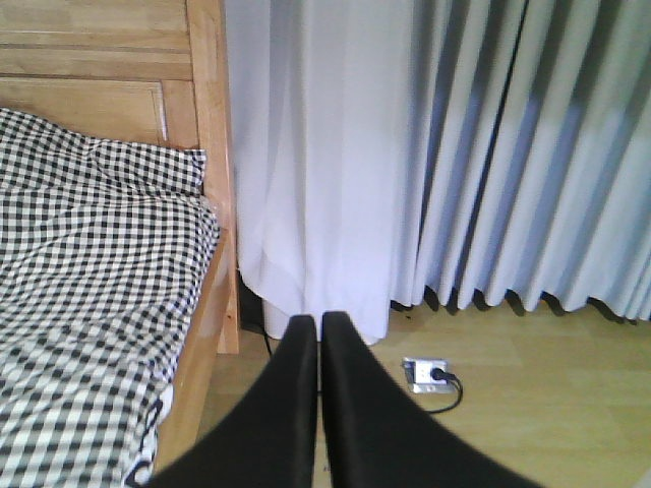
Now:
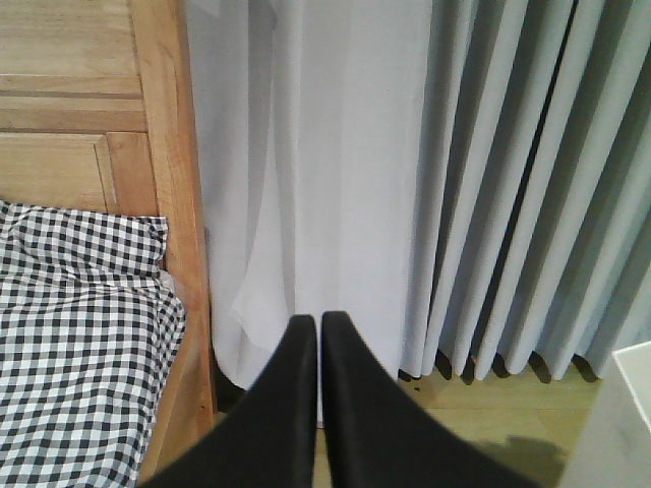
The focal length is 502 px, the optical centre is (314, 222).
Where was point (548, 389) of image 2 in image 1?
[522, 320]
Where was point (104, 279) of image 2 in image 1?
[158, 194]
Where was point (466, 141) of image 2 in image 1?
[447, 98]
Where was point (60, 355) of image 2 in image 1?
[134, 236]
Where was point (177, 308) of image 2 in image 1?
[213, 222]
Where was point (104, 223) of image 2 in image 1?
[157, 153]
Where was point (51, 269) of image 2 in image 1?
[119, 185]
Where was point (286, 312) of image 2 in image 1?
[298, 240]
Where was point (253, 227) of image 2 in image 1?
[272, 165]
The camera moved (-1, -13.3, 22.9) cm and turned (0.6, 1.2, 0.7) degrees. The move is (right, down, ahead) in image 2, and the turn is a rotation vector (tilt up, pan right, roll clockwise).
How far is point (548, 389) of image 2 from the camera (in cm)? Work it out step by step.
Match in image 1: (522, 320)
Lens distortion: small
Without the rotation = (522, 320) rotated by (-0.6, -1.2, -0.7) degrees = (511, 322)
Disparity in y = 322 - 389 = -67 px
Pixels from centre = 322 - 222 = 100 px
Depth = (focal length · move down - pixels from centre · move ahead) / disparity = (502 · (-13.3) - 100 · 22.9) / (-67) = (-6676.6 - 2290) / (-67) = -8966.6 / (-67) = 133.8 cm
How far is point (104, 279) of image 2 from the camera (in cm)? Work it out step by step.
Match in image 1: (158, 194)
Lens distortion: small
Without the rotation = (158, 194) rotated by (-0.6, -1.2, -0.7) degrees = (146, 201)
Disparity in y = 201 - 279 = -78 px
Pixels from centre = 201 - 222 = -21 px
Depth = (focal length · move down - pixels from centre · move ahead) / disparity = (502 · (-13.3) - (-21) · 22.9) / (-78) = (-6676.6 - (-480.9)) / (-78) = -6195.7 / (-78) = 79.4 cm
